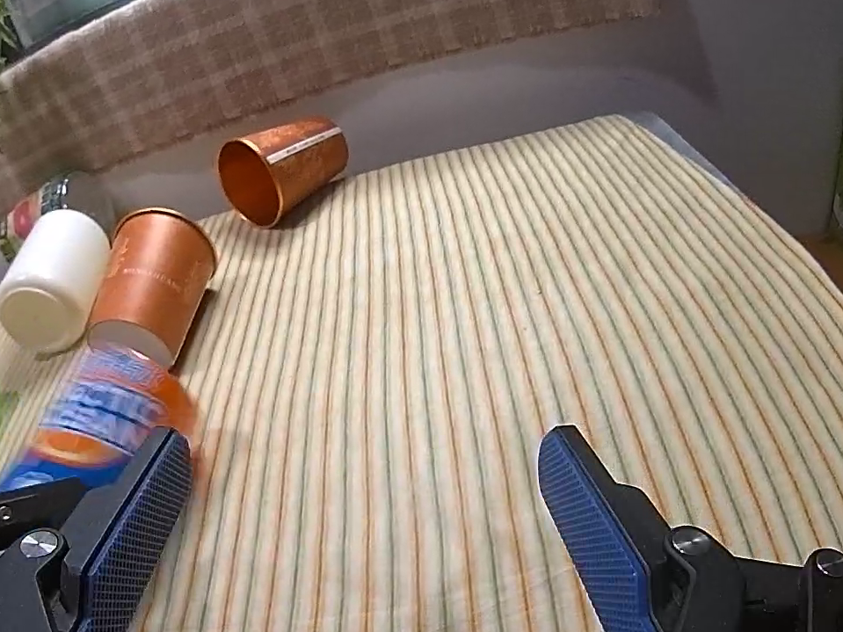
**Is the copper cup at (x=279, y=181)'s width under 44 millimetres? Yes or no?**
no

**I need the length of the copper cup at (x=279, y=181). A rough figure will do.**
about 101 millimetres

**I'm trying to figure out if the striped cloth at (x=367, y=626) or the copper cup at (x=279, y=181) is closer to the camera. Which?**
the striped cloth

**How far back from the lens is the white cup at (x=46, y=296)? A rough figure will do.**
about 313 millimetres

